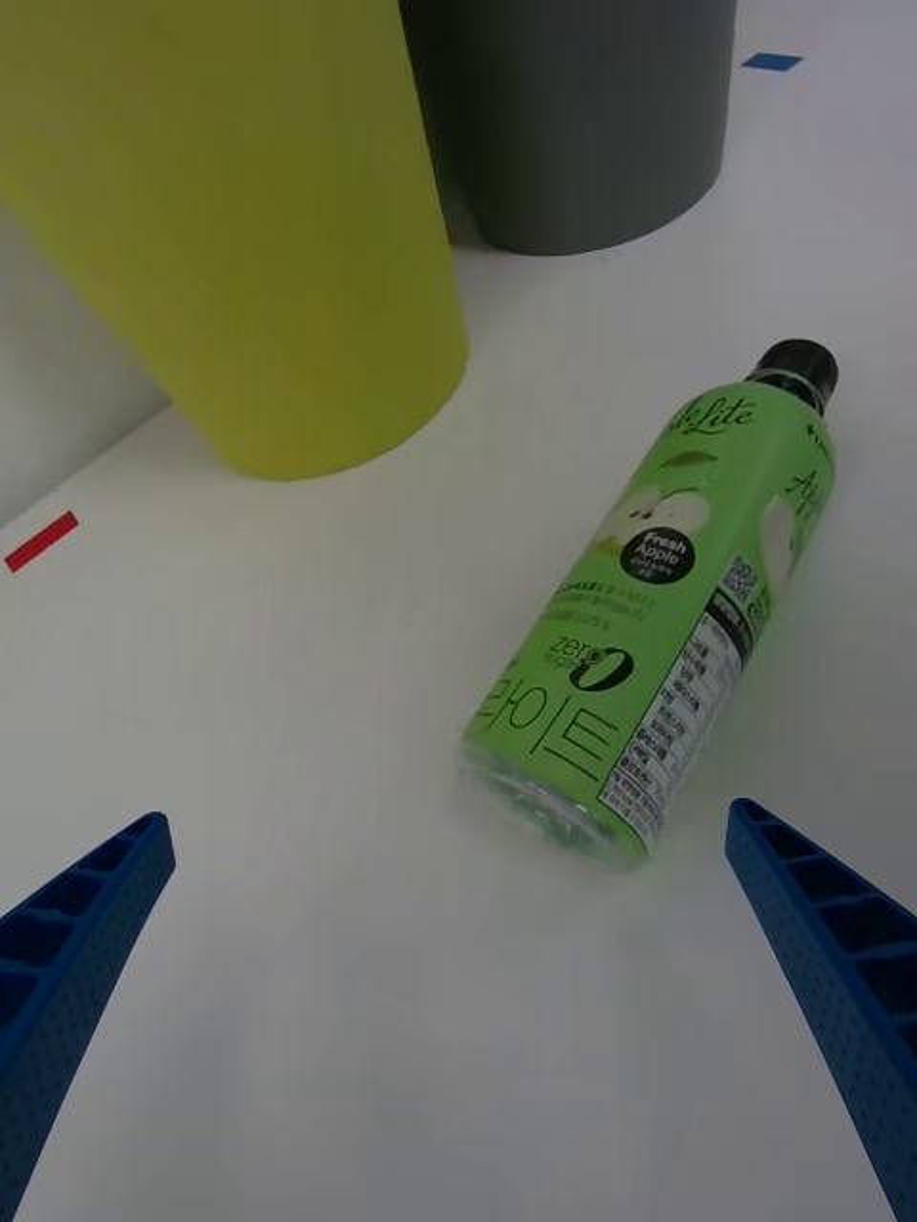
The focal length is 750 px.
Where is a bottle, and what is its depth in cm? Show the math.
Position in the image: (669, 623)
Opposite edges: (590, 542), (763, 631)
Size in pixels = sqrt((763 - 590)^2 + (631 - 542)^2) = 195 px
True size ≈ 6.0 cm
Distance from the camera = focal length * true size / size in pixels = 750 * 6.0 / 195 = 23.1 cm
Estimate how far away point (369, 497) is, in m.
0.369
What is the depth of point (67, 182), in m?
0.256
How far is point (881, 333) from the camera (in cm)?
33.7
